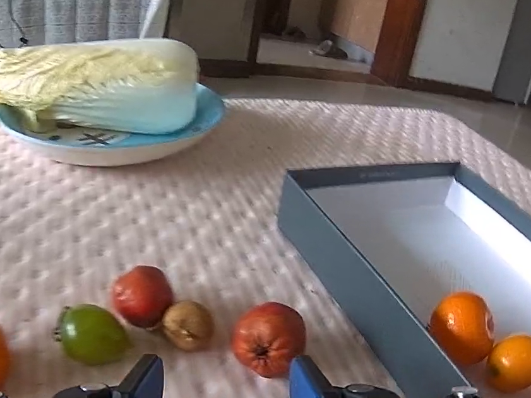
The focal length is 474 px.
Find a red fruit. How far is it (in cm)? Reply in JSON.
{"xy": [269, 338], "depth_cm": 20.4}
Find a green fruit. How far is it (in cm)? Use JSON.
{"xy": [93, 336], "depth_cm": 20.1}
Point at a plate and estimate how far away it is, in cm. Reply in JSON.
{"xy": [112, 146], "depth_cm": 31.9}
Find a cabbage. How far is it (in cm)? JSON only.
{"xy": [96, 83], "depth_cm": 35.2}
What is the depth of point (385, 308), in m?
0.22
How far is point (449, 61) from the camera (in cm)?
251.3
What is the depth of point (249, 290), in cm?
26.7
